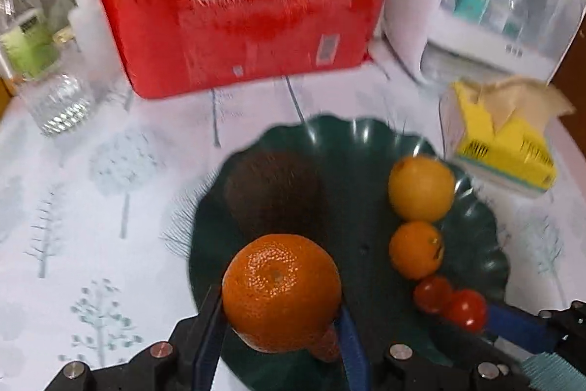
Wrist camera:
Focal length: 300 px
Prompt: Would a hand coming straight in from the right edge of the frame pass the orange at (282, 285)'s horizontal position before reaching the small yellow fruit at (421, 187)'s?
Response: no

Prompt: Drawing a vertical divider line midway between the small yellow fruit at (421, 187) and the orange at (282, 285), which side of it is the small yellow fruit at (421, 187) on, right or left?
Response: right

Prompt: If a waterline drawn on the image rose steadily from its bottom edge, which of the orange at (282, 285) or the small yellow fruit at (421, 187) would it reach last?
Response: the small yellow fruit

Prompt: If the orange at (282, 285) were picked up and set down right beside the small yellow fruit at (421, 187), would it have moved mostly toward the camera or away from the camera?
Response: away from the camera

Prompt: At a constant speed, which of the small yellow fruit at (421, 187) or the orange at (282, 285) would the camera reach later if heading straight for it?
Response: the small yellow fruit

